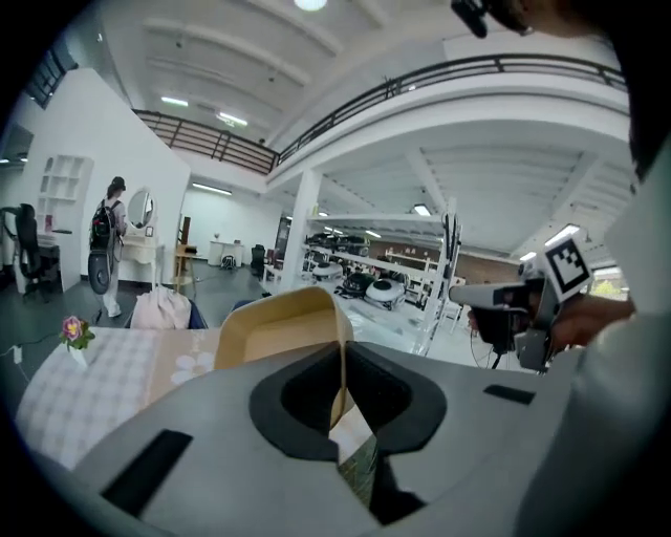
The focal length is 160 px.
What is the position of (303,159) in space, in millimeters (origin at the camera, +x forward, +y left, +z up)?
(2443, 608, 1882)

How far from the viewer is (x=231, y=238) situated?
4.461m

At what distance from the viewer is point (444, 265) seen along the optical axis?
3.125ft

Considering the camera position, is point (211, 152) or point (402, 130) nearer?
point (402, 130)

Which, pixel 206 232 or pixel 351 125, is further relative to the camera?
pixel 206 232

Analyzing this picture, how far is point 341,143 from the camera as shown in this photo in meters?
1.741

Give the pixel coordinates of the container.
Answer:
(275, 334)

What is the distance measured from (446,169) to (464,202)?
3.465ft

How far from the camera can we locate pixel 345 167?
2.489m

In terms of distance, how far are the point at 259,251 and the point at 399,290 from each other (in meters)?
4.791

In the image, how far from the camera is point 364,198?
12.293 ft

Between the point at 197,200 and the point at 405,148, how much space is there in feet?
17.445

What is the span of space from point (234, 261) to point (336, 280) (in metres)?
4.059

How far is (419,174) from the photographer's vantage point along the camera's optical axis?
1.822 meters

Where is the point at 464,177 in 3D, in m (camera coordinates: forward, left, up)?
(1.732, -1.819, 1.280)

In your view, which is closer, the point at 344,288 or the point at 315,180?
the point at 344,288

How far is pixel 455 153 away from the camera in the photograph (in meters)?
1.390

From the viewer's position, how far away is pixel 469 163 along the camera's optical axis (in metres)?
1.429
